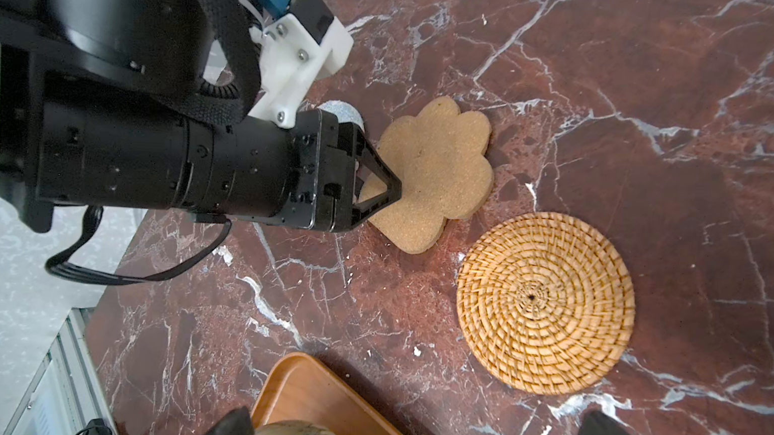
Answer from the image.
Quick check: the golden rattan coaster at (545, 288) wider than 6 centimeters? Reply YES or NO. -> YES.
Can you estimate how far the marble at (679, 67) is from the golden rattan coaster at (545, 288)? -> About 15.8 centimeters.
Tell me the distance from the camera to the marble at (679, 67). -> About 21.7 centimeters.
